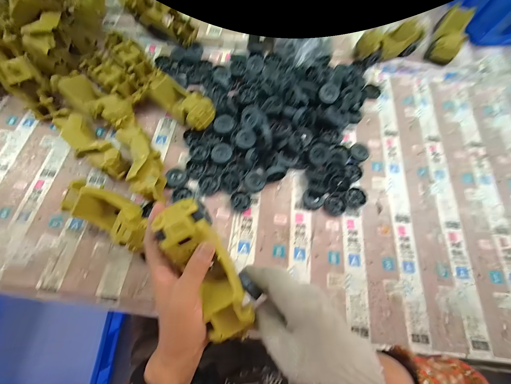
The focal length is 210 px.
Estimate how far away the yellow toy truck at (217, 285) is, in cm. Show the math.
Edge pixels: (168, 205), (239, 336)
Real size ≈ 17.4 cm
Apparent size = sqrt((239 - 168)^2 + (336 - 205)^2) = 149 px
Depth = focal length * real size / apparent size = 210 * 17.4 / 149 = 24.5 cm
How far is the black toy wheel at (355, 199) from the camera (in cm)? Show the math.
Edge pixels: (354, 187), (354, 209)
Real size ≈ 4.2 cm
Apparent size = 209 - 187 = 22 px
Depth = focal length * real size / apparent size = 210 * 4.2 / 22 = 40.1 cm
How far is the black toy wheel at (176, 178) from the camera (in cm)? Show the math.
Edge pixels: (166, 178), (188, 178)
Real size ≈ 4.1 cm
Apparent size = 188 - 166 = 22 px
Depth = focal length * real size / apparent size = 210 * 4.1 / 22 = 39.1 cm
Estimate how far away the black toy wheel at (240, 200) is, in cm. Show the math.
Edge pixels: (229, 200), (251, 200)
Real size ≈ 4.0 cm
Apparent size = 251 - 229 = 22 px
Depth = focal length * real size / apparent size = 210 * 4.0 / 22 = 38.2 cm
